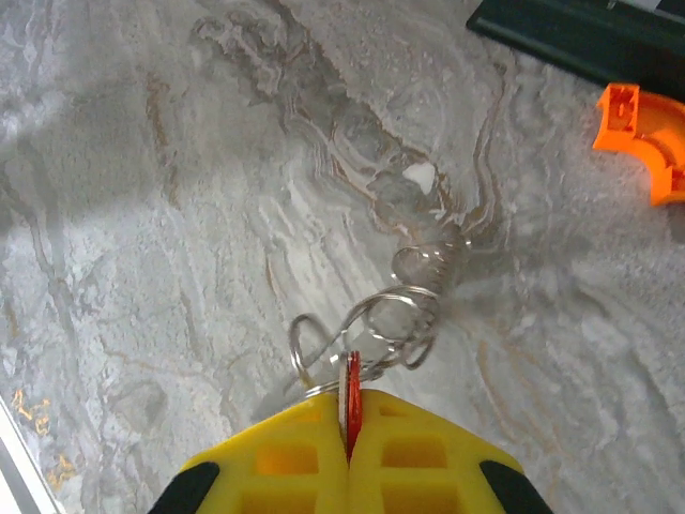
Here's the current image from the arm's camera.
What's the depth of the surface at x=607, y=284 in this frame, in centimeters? approximately 22.2 cm
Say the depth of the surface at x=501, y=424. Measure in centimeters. approximately 21.2 cm
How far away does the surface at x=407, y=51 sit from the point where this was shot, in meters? approximately 0.287 m
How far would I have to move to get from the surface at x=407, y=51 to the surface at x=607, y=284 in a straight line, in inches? approximately 7.7 in
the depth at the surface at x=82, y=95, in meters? approximately 0.330 m
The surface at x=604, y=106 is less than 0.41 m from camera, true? yes
